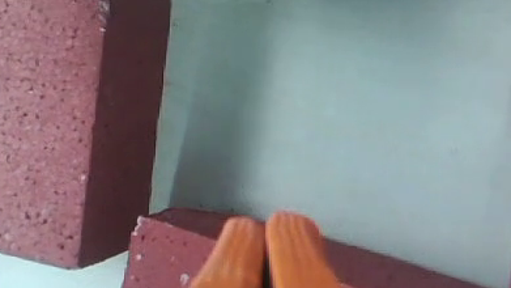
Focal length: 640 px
Centering the tool tip on the brick at (7, 113) calls for a sideways translation of 0.102 meters left.
The approach-axis offset between the TCP and the brick at (7, 113) is 0.136 meters.
